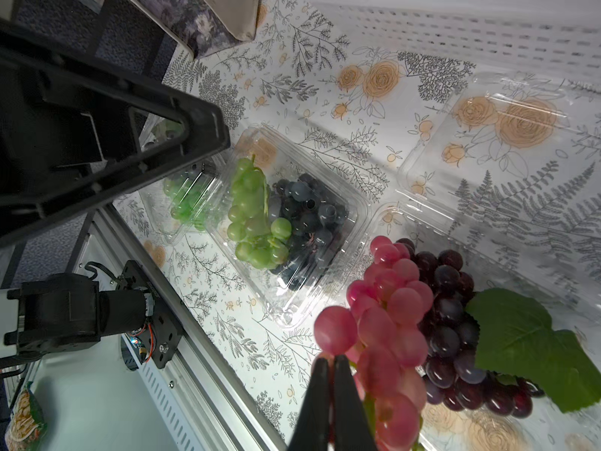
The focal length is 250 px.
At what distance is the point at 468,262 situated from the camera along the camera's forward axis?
0.202 metres

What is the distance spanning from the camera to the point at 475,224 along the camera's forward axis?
0.667 ft

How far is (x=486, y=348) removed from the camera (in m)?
0.134

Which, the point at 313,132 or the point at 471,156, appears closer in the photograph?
the point at 471,156

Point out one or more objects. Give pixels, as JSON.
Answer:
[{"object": "red grapes", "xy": [389, 312]}]

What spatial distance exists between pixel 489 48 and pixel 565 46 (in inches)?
1.99

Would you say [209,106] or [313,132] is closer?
[209,106]

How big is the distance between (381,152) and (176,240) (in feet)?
1.150

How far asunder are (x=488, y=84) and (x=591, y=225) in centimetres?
13.7

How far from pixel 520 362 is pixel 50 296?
47.4 cm

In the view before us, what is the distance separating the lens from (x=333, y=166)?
0.956 ft

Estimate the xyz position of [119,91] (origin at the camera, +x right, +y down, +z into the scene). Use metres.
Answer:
(-0.061, -0.043, 0.094)

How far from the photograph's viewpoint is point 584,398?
0.114 m

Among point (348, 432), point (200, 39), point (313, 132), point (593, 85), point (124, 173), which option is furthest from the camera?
point (200, 39)

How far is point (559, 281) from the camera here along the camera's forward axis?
168mm

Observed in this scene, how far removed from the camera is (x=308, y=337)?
27.9cm

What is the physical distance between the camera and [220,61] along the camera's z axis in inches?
17.54

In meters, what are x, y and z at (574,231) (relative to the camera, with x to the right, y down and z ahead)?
(0.205, 0.004, 0.166)
